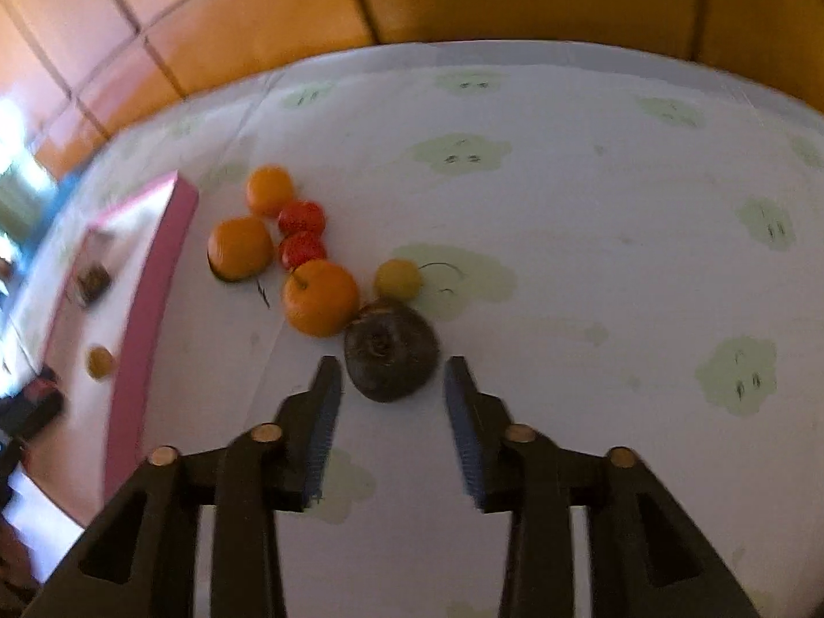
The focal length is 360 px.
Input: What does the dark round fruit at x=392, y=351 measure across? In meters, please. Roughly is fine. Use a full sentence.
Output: To grasp the dark round fruit at x=392, y=351, the gripper must open about 0.04 meters.
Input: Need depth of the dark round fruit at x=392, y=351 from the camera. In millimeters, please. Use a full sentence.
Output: The depth of the dark round fruit at x=392, y=351 is 149 millimeters.
